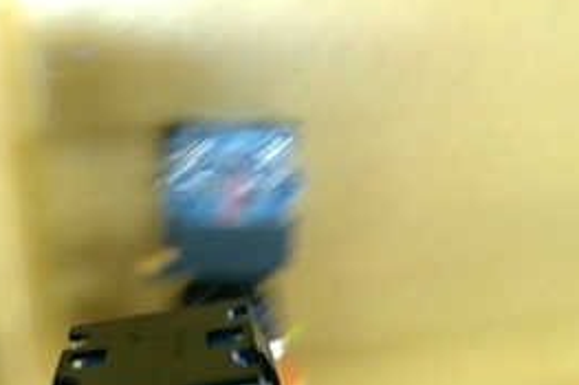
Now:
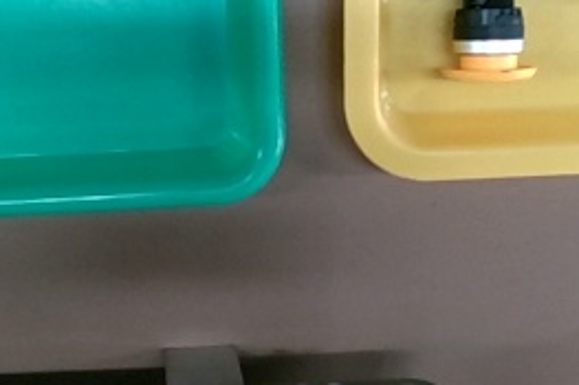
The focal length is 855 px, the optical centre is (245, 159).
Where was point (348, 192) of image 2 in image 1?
out of view
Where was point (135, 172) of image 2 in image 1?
out of view
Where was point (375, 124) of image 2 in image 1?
out of view
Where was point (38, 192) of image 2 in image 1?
out of view
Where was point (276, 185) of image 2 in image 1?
out of view
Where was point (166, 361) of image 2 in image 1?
out of view
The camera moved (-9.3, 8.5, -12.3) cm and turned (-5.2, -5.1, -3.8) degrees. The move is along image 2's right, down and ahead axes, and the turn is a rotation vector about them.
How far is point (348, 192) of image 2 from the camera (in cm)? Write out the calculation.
Match in image 1: out of view, so can't triangulate
Depth by eye ≈ 39.4 cm
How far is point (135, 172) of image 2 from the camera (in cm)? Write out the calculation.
Match in image 1: out of view, so can't triangulate
Depth by eye ≈ 37.3 cm
